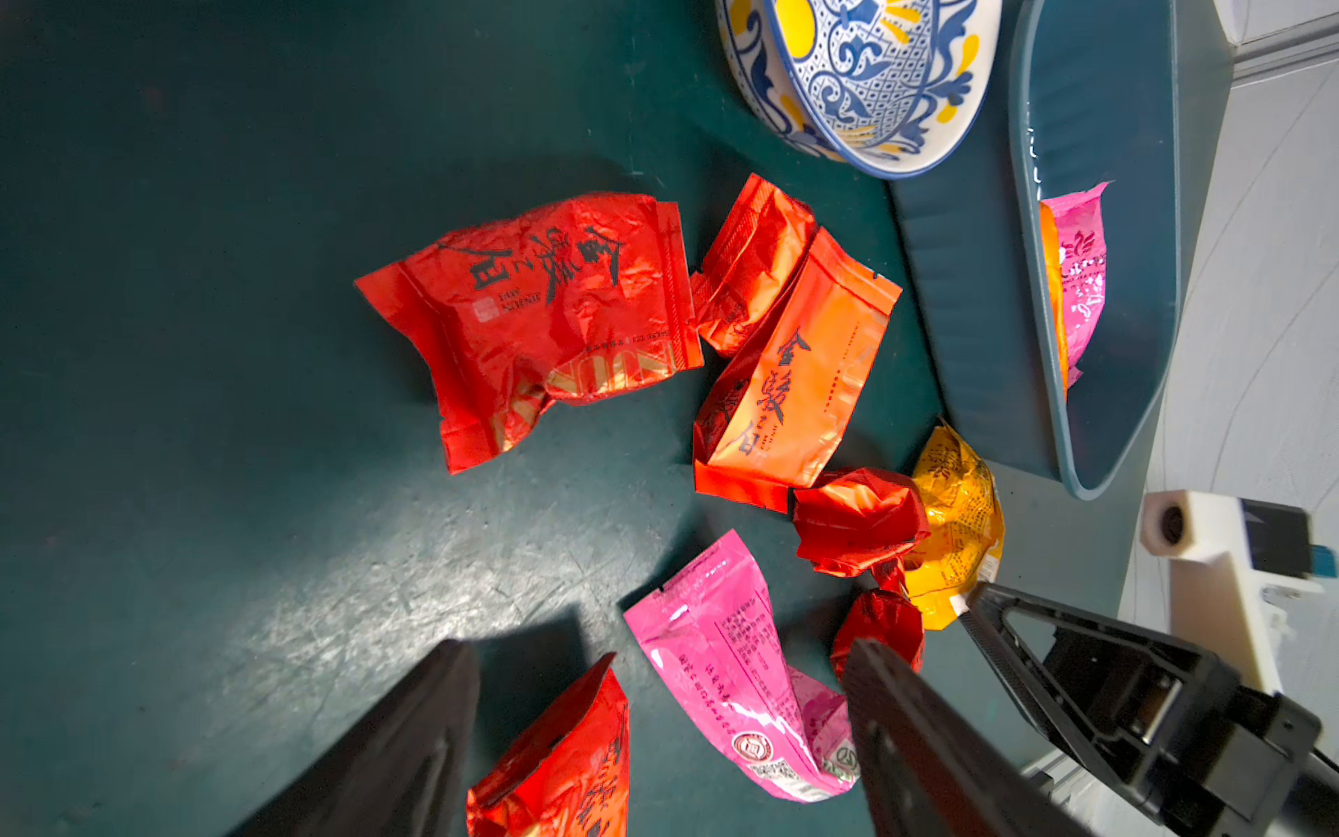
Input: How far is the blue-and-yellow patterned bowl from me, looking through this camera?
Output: roughly 7 inches
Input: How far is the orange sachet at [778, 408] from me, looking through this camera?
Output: roughly 7 inches
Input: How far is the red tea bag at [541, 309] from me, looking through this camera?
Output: roughly 5 inches
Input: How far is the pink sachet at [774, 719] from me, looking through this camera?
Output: roughly 7 inches
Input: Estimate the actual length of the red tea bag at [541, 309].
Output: roughly 3 inches
